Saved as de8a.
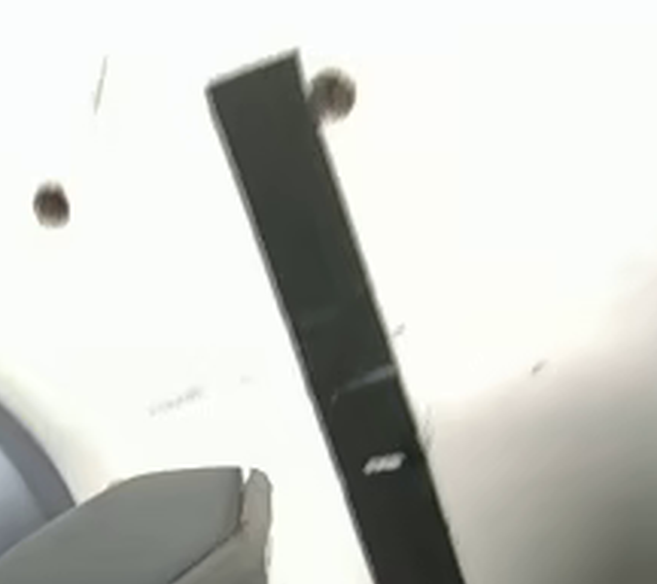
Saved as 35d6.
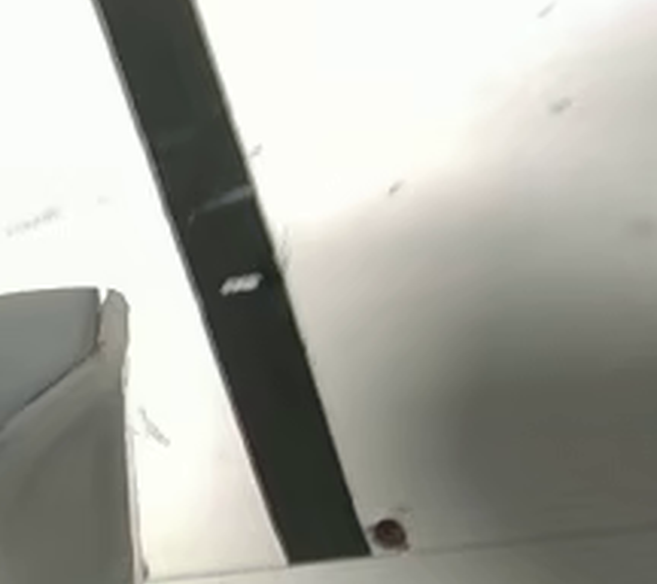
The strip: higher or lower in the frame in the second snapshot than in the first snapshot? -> higher
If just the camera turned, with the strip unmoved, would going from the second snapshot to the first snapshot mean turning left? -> yes
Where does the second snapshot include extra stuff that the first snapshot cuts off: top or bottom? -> bottom
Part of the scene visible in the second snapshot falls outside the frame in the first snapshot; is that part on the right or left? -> right
